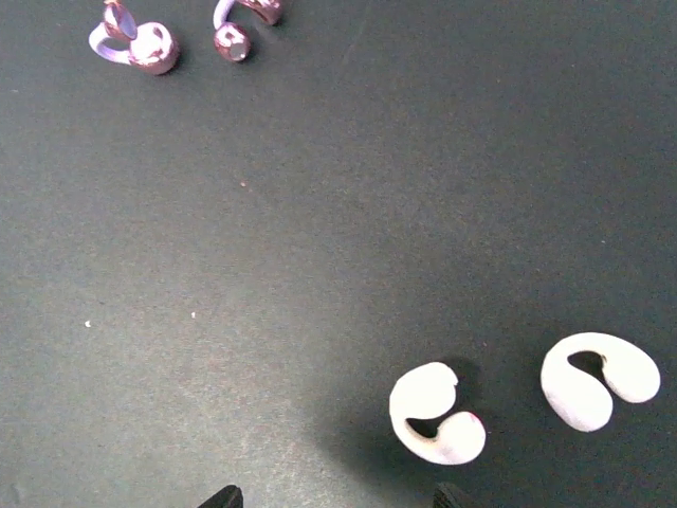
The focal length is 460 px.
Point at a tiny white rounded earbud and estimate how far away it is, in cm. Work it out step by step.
Pixel: (579, 397)
Opposite edges: (549, 402), (640, 349)
Size in the image = √((640 − 549)² + (402 − 349)²) = 105 px
Real size ≈ 2.7 cm
Depth = focal length × real size / size in the image = 460 × 2.7 / 105 = 11.8 cm
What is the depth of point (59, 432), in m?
0.162
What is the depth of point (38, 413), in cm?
16.5
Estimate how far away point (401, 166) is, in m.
0.147
